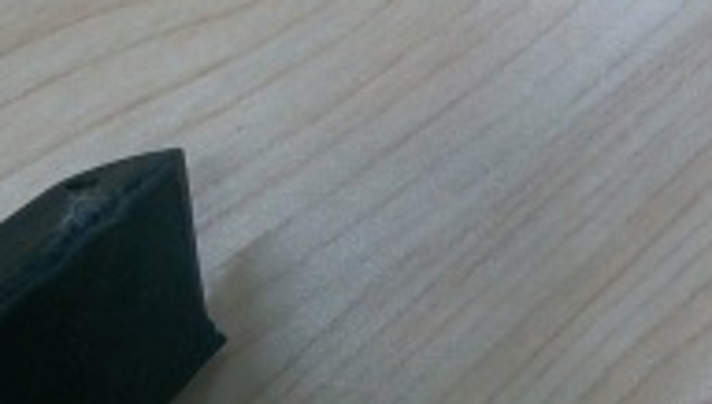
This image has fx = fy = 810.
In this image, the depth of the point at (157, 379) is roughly 82 millimetres.
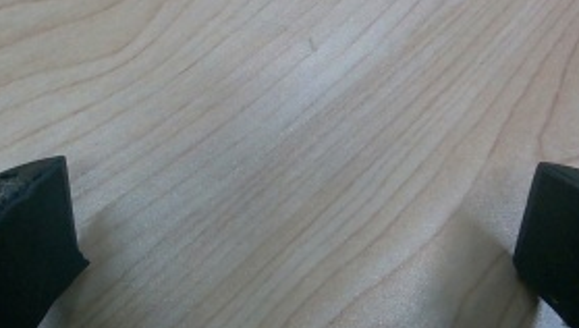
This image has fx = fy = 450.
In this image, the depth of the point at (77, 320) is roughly 89 millimetres.
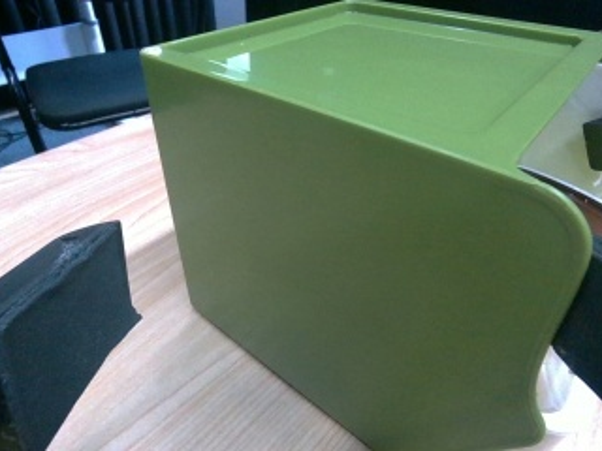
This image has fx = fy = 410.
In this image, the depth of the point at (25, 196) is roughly 288 millimetres.
